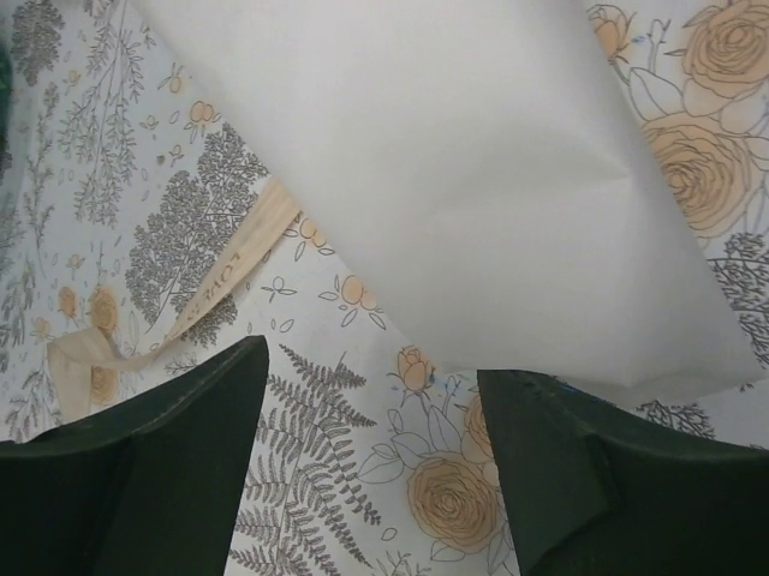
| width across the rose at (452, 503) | 3.8 centimeters |
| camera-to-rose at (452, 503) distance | 19.4 centimeters |
